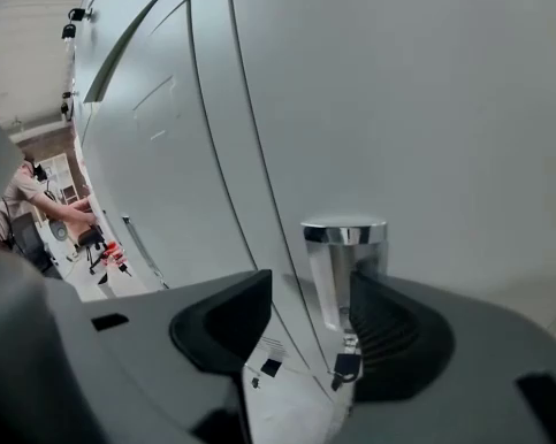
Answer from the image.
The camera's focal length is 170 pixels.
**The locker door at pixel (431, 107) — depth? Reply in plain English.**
The camera is 40 millimeters from the locker door at pixel (431, 107).

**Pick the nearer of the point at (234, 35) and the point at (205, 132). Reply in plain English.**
Closer: the point at (234, 35)

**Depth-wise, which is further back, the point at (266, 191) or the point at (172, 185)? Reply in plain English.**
The point at (172, 185) is more distant.

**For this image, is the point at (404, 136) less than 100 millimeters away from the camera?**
Yes

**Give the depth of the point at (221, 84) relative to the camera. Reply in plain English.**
Maybe 71 millimeters.

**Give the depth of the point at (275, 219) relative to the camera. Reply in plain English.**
About 101 millimeters.

